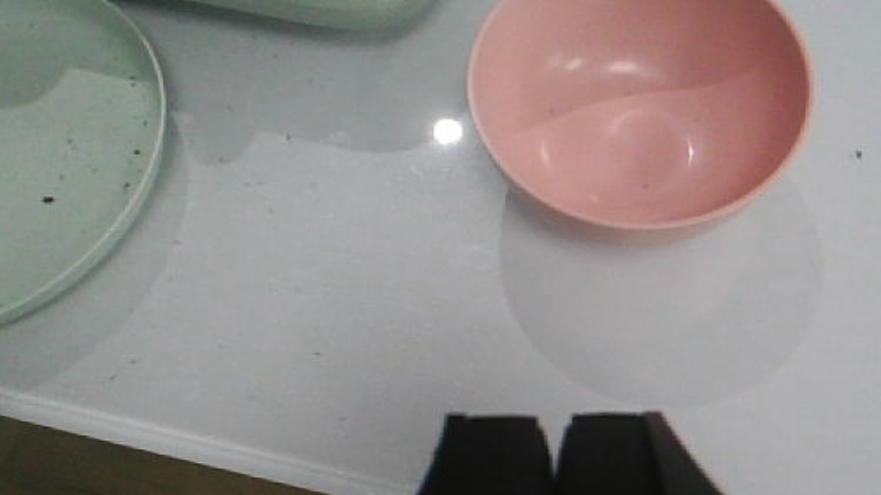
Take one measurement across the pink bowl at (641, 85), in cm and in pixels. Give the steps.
Real size ≈ 13.4 cm
Edges: (467, 89), (811, 89)
Size in pixels = 811 - 467 = 344 px
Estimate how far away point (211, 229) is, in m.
0.377
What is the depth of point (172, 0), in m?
0.431
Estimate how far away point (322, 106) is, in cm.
40.5
